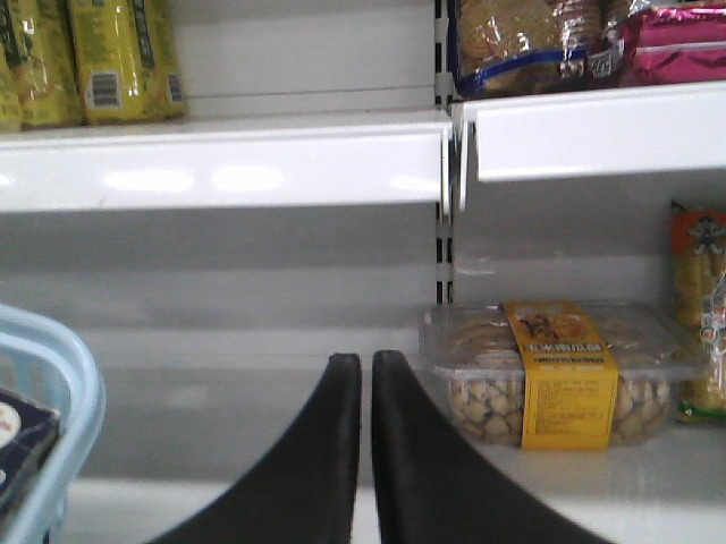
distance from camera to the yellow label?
0.454 m.
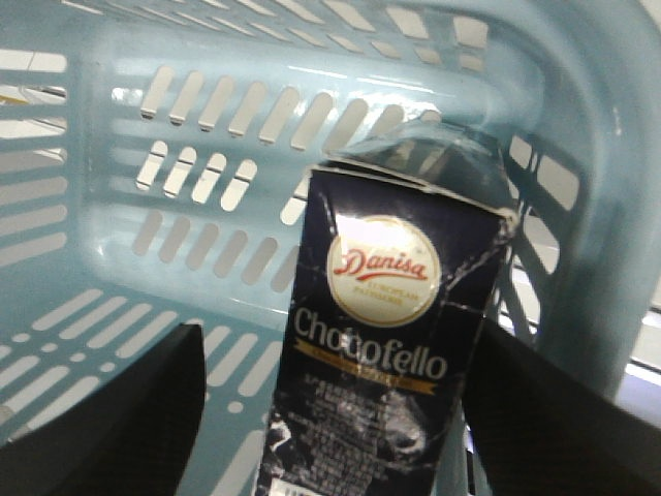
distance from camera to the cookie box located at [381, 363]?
0.100 m.
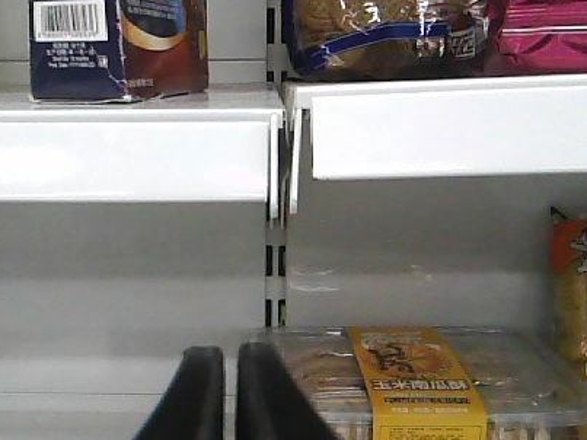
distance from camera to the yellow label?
0.464 m.
